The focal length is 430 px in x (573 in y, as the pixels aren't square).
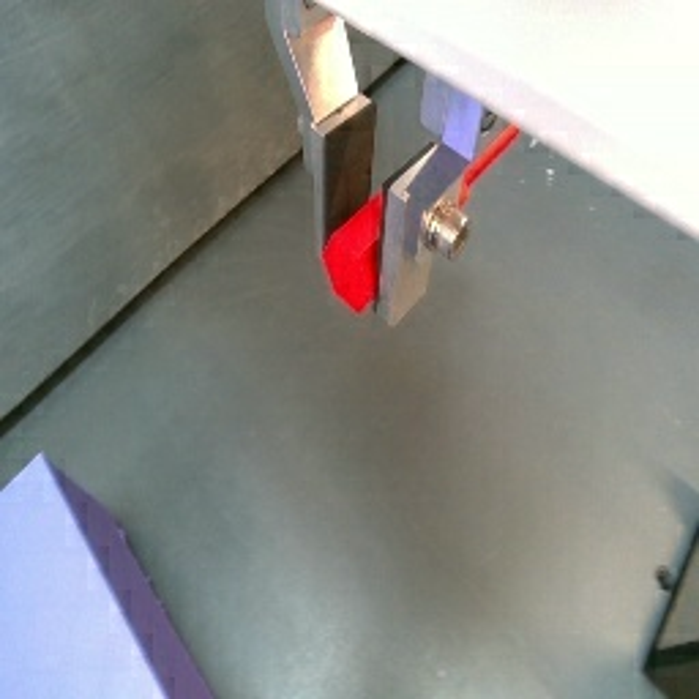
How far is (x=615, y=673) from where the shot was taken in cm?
16.3

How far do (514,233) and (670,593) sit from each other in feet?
0.52

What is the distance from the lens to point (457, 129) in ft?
0.34

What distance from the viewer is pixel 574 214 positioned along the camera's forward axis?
264 millimetres

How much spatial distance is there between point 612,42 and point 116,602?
162mm

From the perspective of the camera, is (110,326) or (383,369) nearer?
(383,369)

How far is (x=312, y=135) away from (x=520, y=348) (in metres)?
0.15

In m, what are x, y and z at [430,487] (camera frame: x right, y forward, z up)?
(0.041, 0.198, -0.047)

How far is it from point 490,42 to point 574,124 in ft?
0.06

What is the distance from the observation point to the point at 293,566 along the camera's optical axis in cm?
18.7

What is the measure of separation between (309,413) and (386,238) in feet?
0.34

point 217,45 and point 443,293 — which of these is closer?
point 443,293

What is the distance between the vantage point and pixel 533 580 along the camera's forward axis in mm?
178

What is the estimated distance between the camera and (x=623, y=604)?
17.2 centimetres

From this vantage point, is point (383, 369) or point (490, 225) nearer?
point (383, 369)

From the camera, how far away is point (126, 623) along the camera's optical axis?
131mm

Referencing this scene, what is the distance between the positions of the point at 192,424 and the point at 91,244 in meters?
0.10

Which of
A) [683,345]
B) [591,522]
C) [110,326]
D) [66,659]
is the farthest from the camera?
[110,326]

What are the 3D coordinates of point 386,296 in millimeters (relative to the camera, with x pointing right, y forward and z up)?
(15, 142, 14)

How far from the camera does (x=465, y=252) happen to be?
0.843 ft

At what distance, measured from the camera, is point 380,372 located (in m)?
0.23

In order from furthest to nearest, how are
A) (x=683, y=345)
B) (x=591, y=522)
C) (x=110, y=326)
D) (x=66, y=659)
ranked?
(x=110, y=326) → (x=683, y=345) → (x=591, y=522) → (x=66, y=659)

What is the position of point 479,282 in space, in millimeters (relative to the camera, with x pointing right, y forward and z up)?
(80, 246, 30)
